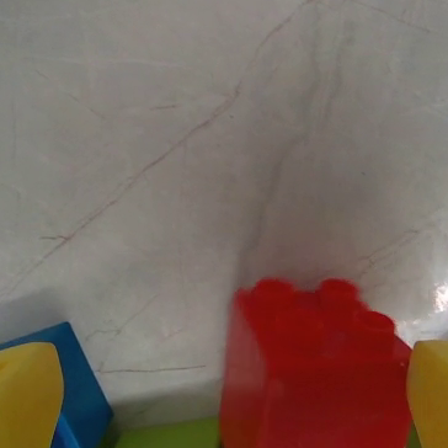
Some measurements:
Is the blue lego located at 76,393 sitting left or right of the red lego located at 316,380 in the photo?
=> left
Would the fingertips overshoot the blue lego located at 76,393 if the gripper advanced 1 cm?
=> No
